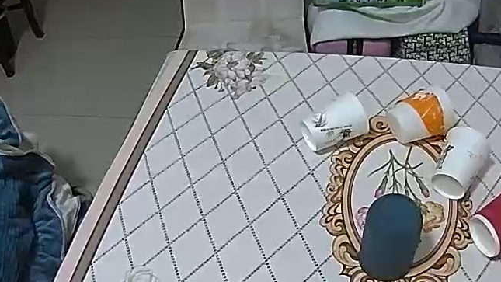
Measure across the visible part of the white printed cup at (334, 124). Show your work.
True span ≈ 10.2 cm
Endpoints: (304, 141), (364, 108)
Span in the image = √((364 − 304)² + (141 − 108)²) = 68 px
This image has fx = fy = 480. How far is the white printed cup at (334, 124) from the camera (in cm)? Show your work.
Distance = focal length × true span ÷ span in the image = 480 × 10.2 ÷ 68 = 72.0 cm
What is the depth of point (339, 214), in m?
0.654
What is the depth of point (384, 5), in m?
1.335
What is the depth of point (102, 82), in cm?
209.4
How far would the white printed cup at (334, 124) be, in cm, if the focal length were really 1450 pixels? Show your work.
Distance = focal length × true span ÷ span in the image = 1450 × 10.2 ÷ 68 = 217.5 cm
